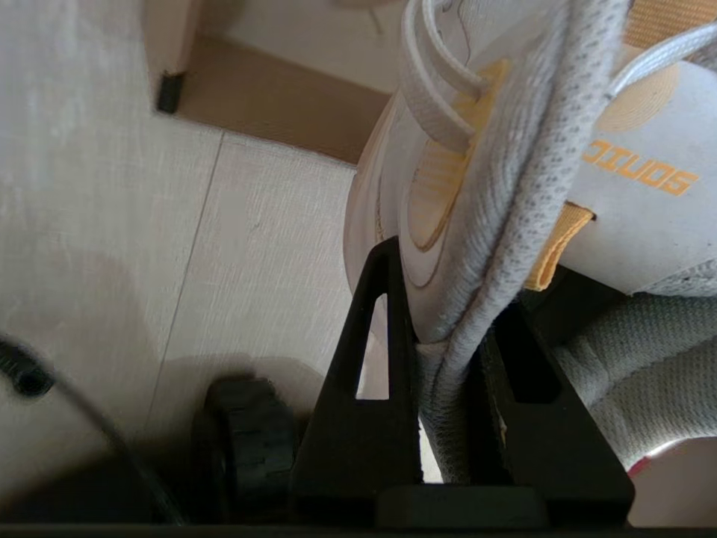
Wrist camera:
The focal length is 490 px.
Q1. Range to the spot at pixel 273,278?
[A] 18 in
[B] 28 in
[C] 12 in
[D] 42 in
A1. A

Q2. Let me know whether the spot at pixel 130,244 is farther from the camera than 8 in.
[A] Yes
[B] No
A2. A

Q3. Guess how far the spot at pixel 80,131 is from the lens.
[A] 21 in
[B] 13 in
A3. B

Q4. In this picture, how far from the camera is the spot at pixel 134,282?
[A] 4 in
[B] 8 in
[C] 2 in
[D] 16 in
A4. D

